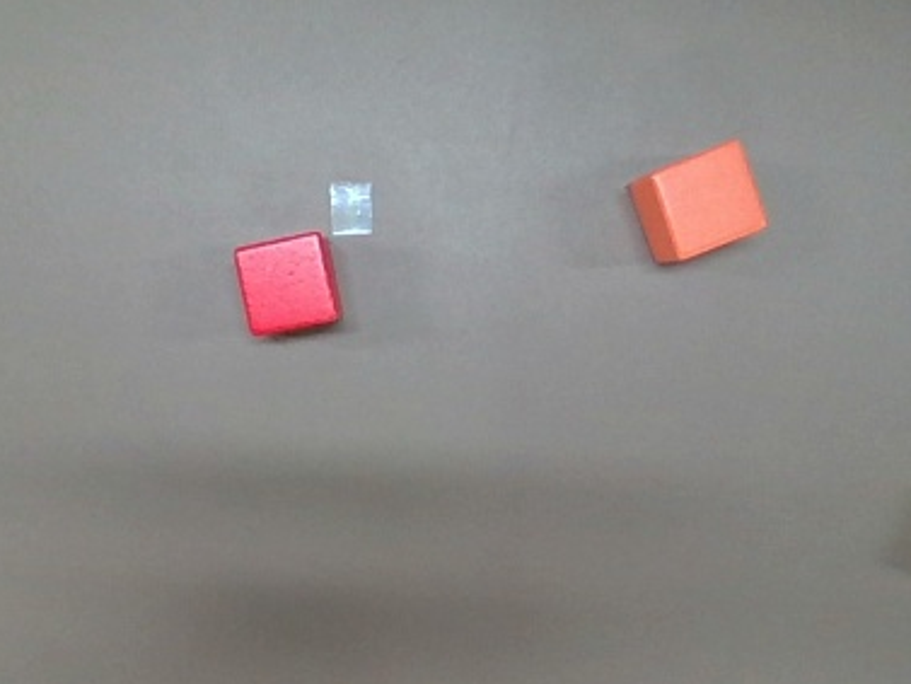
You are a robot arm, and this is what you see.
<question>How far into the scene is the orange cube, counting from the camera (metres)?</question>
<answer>0.490 m</answer>
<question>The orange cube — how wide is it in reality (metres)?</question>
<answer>0.059 m</answer>
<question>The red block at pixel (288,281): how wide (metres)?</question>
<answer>0.052 m</answer>
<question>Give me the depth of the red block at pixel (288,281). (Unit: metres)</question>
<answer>0.519 m</answer>
